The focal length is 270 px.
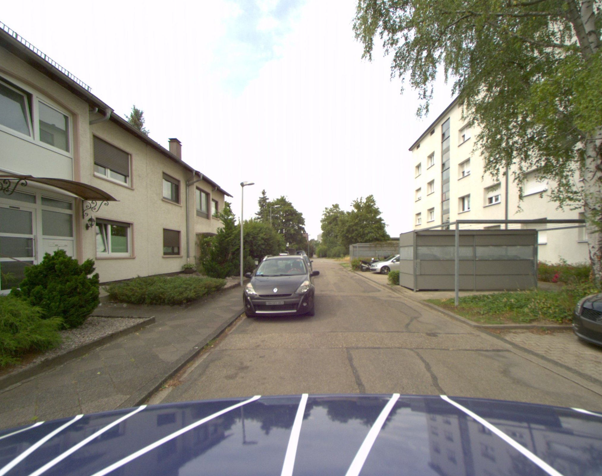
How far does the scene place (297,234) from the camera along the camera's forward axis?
153 feet

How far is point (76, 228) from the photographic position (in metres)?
7.72

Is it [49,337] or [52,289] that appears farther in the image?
[52,289]

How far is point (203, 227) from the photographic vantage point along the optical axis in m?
17.1

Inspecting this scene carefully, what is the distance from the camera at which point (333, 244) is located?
166 feet

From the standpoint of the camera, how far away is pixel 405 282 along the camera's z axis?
10.7 metres

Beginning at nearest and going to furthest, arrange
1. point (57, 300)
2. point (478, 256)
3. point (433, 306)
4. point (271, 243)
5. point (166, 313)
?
point (57, 300) → point (166, 313) → point (433, 306) → point (478, 256) → point (271, 243)

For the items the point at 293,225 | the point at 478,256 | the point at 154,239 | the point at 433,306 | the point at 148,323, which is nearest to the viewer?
the point at 148,323

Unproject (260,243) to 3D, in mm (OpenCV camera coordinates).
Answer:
(-3576, 585, 24390)

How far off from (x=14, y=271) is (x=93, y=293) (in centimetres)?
196

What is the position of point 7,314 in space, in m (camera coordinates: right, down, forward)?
(-3.71, 0.98, 3.42)

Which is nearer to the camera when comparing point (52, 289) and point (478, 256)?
point (52, 289)

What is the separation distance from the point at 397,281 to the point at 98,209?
11.8 m

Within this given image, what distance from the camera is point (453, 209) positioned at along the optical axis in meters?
23.0

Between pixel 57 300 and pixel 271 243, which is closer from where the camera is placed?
pixel 57 300

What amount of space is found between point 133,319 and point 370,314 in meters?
5.86

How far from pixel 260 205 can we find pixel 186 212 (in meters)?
34.3

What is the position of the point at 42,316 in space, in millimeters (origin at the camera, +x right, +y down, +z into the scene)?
(-3831, 1181, 4012)

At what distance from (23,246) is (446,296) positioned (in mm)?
13456

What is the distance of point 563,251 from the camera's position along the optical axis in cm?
1269

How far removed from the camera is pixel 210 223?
18007mm

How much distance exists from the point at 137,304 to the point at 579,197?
434 inches

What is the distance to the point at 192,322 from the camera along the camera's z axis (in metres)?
6.18
